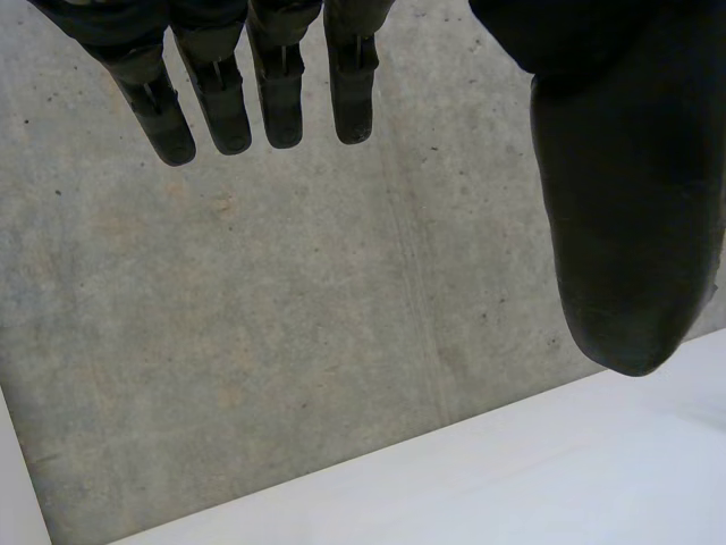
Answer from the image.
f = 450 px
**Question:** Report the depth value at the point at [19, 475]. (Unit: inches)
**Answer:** Roughly 22.0 in from the viewpoint.

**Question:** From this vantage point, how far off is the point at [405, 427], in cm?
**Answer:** About 69.1 cm from the camera.

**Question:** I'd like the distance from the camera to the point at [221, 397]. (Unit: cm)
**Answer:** Its depth is about 62.7 cm.

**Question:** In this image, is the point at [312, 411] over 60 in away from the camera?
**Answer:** No

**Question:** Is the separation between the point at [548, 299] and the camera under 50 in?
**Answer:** Yes

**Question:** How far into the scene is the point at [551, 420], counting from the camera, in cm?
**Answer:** I'd estimate 64.9 cm.

